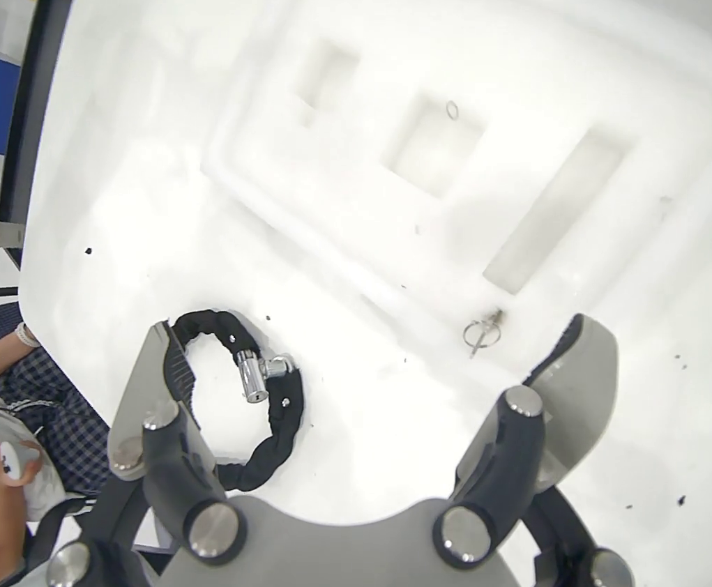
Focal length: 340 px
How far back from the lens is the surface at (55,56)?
75.4 centimeters.
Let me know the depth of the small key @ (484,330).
19.7 centimeters.
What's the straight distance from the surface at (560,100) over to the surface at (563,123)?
1.3 centimeters.
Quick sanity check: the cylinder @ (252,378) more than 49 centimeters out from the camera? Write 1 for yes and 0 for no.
0
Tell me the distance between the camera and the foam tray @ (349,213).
26.9 centimeters.
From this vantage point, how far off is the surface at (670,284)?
16.3 centimeters.
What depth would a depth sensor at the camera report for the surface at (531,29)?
18.1 centimeters.
